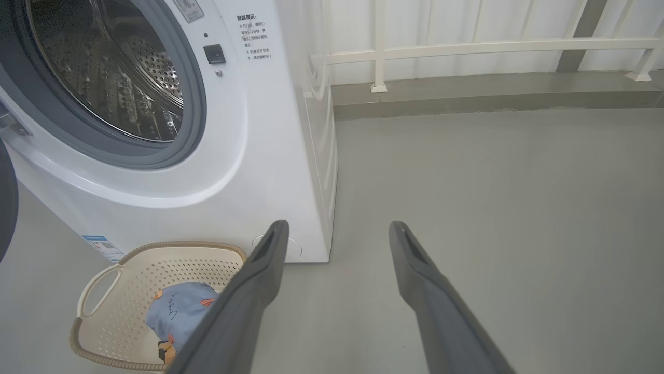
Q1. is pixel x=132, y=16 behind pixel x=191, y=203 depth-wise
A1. yes

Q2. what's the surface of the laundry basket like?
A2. it's covered in rows of small holes.

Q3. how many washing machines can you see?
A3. just one

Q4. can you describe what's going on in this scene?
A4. a white front-loading washing machine stands with its door open on a plain grey floor, and a beige basket with a bluish piece of fabric in it sits in front. a white railing runs along the back, and two dark gripper fingers reach in from the bottom.

